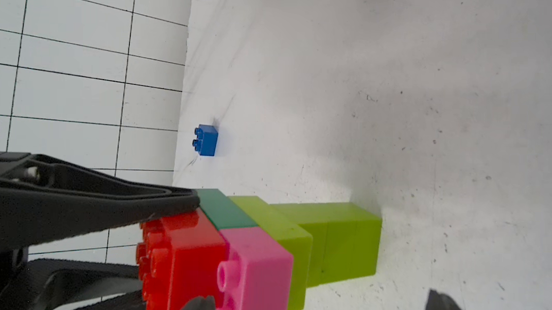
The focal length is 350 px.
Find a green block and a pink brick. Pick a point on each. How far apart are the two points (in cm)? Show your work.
Green block: at (283, 230), depth: about 15.8 cm
Pink brick: at (256, 271), depth: about 12.5 cm
Gap across the image: about 0.8 cm
Depth gap = 15.8 - 12.5 = 3.3 cm
Straight-line distance = sqrt(gap across the image^2 + depth gap^2) = sqrt(0.8^2 + 3.3^2) = 3.4 cm
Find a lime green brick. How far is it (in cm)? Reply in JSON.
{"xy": [342, 226], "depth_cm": 18.6}
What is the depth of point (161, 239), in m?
0.14
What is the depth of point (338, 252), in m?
0.19
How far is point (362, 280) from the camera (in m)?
0.21
